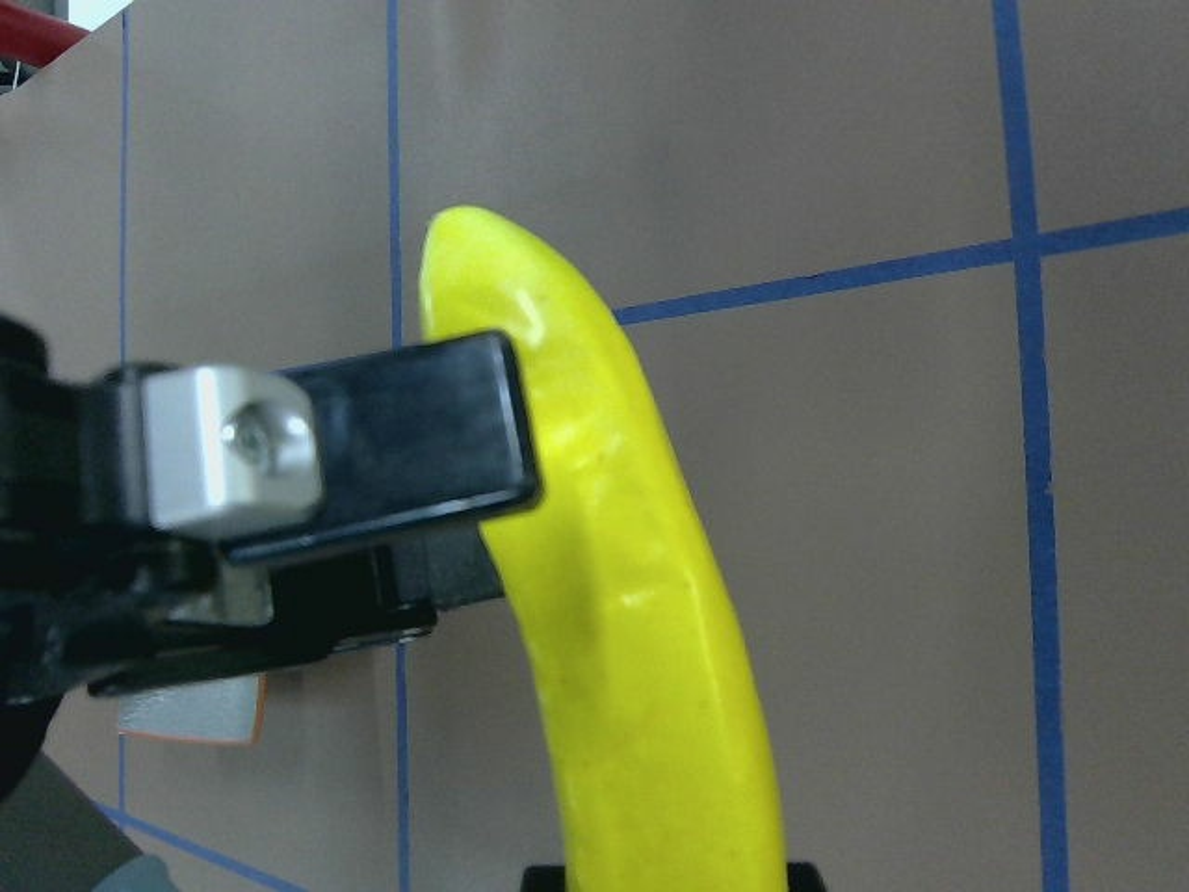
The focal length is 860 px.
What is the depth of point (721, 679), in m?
0.129
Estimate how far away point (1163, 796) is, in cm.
33.2
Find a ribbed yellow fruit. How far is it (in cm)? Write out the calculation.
Pixel: (614, 580)
Edges: (504, 579), (702, 528)
Apparent span = √((702 - 504)² + (579 - 528)²) = 204 px
True span ≈ 3.5 cm
Depth = focal length × true span / apparent span = 860 × 3.5 / 204 = 14.8 cm
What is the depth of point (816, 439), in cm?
41.9
